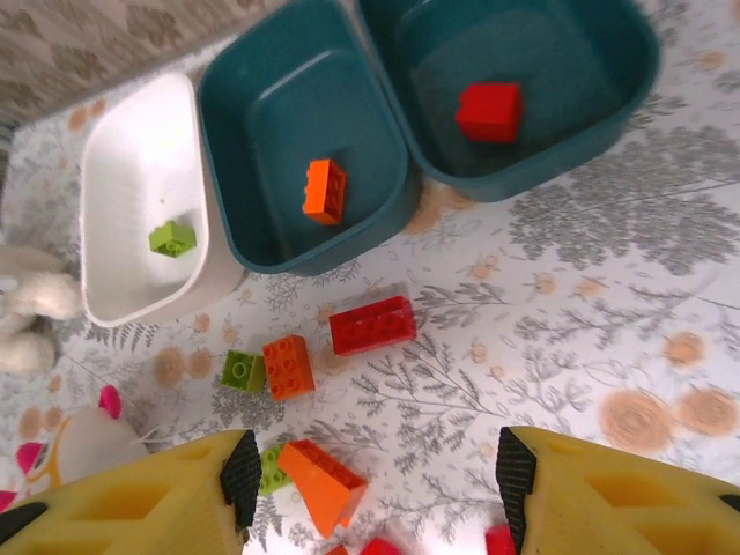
Prompt: After turning the image 90 degrees counterclockwise, is the green stub located at column 170, row 239 below or above the orange brick located at column 286, row 355?
Response: below

Prompt: When the orange brick located at column 286, row 355 is spotted before the green stub located at column 170, row 239 during a straight side-to-side glance across the photo, toward which side, right or left, is the glance moving?
Response: left

Prompt: If the photo were flipped vertically, which side would the green brick located at column 243, row 375 be on, right or left?
Response: left

Prompt: Panning which way, right or left, would bring the green brick located at column 243, row 375 through the centre of the view before it exits?
Response: left

